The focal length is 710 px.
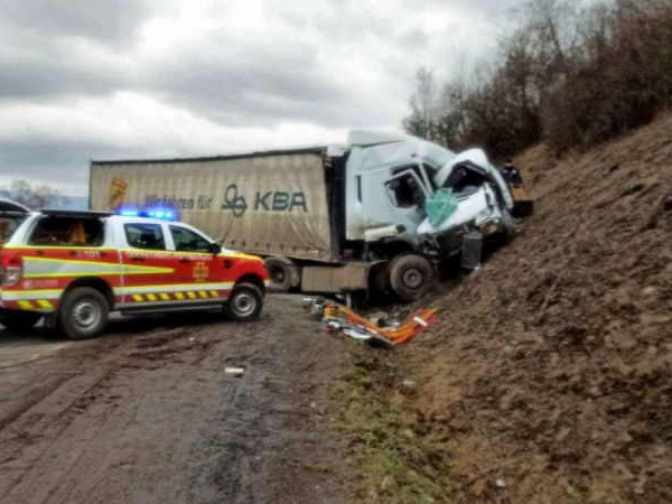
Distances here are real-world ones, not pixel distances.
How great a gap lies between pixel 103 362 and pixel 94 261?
7.12ft

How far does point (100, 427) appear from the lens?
5727mm

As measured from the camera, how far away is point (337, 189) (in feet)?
51.9

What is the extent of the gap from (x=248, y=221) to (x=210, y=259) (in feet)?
20.3

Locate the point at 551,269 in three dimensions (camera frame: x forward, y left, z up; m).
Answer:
(8.74, -2.65, -0.21)

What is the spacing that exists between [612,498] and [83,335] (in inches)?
300

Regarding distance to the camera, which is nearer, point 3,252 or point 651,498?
point 651,498

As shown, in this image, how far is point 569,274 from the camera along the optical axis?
800 cm

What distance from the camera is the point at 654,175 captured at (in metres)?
10.4

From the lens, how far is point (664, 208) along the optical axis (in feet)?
26.7

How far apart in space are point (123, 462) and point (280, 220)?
12.0 meters

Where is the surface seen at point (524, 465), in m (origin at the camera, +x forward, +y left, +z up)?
(5.00, -1.33, -1.50)

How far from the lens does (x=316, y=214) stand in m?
15.7

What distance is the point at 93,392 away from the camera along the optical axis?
6781mm

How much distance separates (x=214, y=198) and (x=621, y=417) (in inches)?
595

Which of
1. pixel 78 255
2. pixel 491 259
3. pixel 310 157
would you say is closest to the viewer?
pixel 78 255

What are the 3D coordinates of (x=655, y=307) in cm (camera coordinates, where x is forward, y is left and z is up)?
(582, -262, -45)

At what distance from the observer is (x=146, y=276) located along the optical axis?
10620 mm

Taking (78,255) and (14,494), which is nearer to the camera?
(14,494)

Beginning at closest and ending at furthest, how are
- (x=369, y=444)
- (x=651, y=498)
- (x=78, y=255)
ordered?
(x=651, y=498) → (x=369, y=444) → (x=78, y=255)

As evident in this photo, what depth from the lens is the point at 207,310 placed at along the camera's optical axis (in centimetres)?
1211

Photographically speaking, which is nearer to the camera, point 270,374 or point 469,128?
point 270,374

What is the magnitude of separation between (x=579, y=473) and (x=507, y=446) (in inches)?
30.2
